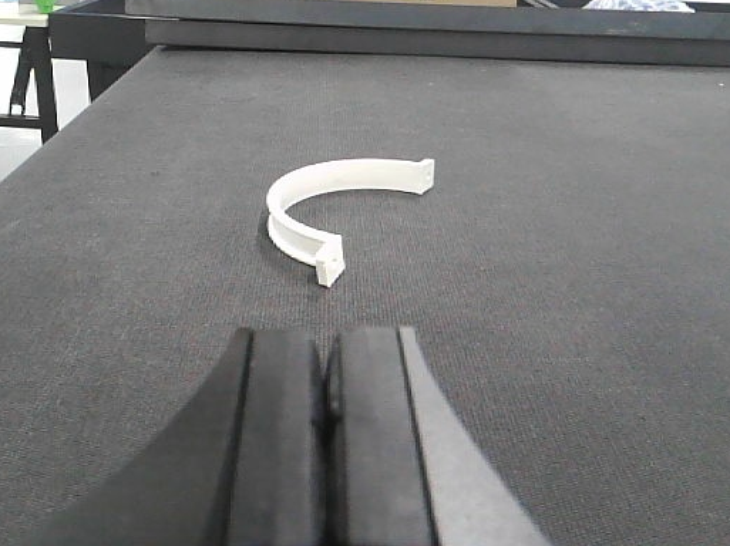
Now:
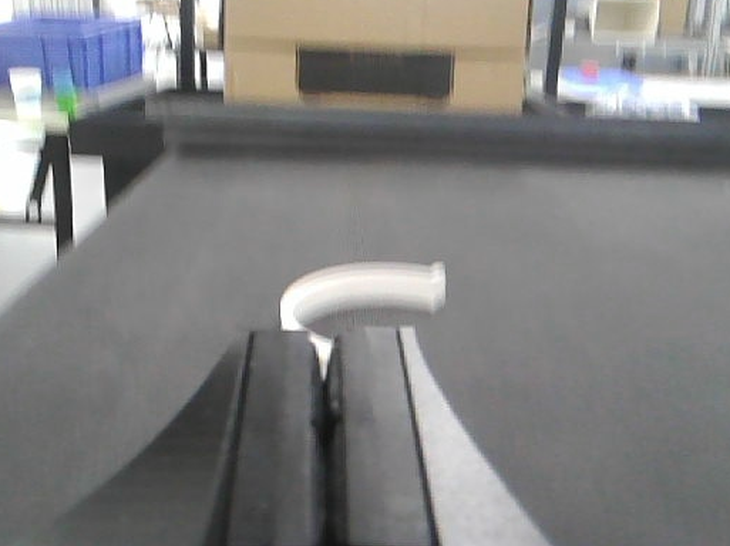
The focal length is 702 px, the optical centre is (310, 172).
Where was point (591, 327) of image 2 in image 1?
[578, 216]
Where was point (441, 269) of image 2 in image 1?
[431, 164]
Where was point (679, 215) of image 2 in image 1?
[671, 111]
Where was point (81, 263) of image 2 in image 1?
[64, 155]
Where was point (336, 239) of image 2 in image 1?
[324, 133]
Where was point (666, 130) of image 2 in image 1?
[663, 22]
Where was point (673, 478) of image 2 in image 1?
[655, 353]
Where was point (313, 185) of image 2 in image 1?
[301, 82]
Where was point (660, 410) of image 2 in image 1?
[645, 291]
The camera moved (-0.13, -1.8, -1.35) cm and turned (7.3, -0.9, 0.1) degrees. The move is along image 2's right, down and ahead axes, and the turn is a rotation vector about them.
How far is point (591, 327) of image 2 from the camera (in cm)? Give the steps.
Match in image 1: (578, 216)
Lens distortion: small
Without the rotation = (578, 216) rotated by (-7.3, 0.9, -0.1) degrees = (595, 307)
Disparity in y = 307 − 327 = -20 px
Pixels from centre = 307 − 172 = 135 px
Depth = (focal length × move down − pixels from centre × move ahead) ÷ disparity = (702 × (-1.8) − 135 × (-1.35)) ÷ (-20) = (-1263.6 − (-182.25)) ÷ (-20) = -1081.35 ÷ (-20) = 54.1 cm
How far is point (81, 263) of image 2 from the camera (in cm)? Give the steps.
Match in image 1: (64, 155)
Lens distortion: small
Without the rotation = (64, 155) rotated by (-7.3, 0.9, -0.1) degrees = (75, 245)
Disparity in y = 245 − 263 = -18 px
Pixels from centre = 245 − 172 = 73 px
Depth = (focal length × move down − pixels from centre × move ahead) ÷ disparity = (702 × (-1.8) − 73 × (-1.35)) ÷ (-18) = (-1263.6 − (-98.55)) ÷ (-18) = -1165.05 ÷ (-18) = 64.7 cm
